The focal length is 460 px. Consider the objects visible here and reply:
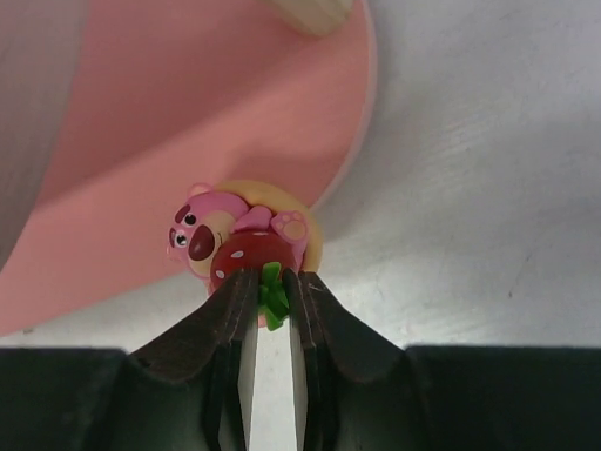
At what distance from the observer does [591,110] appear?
189mm

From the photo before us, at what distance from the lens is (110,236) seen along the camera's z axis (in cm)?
25.4

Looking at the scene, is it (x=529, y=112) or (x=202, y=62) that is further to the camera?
(x=202, y=62)

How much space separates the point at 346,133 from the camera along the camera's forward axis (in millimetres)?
198

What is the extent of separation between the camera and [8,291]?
0.291m

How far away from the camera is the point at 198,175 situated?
0.746 feet

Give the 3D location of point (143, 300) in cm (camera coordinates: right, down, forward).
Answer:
(-9.8, 4.6, 28.5)

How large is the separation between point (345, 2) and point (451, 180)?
9.0cm

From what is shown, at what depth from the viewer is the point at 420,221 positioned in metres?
0.218

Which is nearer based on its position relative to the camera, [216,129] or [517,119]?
[517,119]

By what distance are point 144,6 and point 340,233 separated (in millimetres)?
154

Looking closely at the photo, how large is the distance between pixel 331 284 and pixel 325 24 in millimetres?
124

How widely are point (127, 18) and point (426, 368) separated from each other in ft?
0.831

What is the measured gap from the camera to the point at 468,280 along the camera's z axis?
0.214 metres

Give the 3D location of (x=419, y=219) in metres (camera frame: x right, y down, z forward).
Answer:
(0.055, -0.003, 0.219)

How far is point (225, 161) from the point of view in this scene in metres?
0.221

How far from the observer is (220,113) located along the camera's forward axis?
21.8 centimetres

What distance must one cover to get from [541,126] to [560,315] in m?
0.080

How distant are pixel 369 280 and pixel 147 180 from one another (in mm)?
126

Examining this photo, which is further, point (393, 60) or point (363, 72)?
point (393, 60)

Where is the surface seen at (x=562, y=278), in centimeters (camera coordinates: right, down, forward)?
(11.0, 2.2, 20.0)
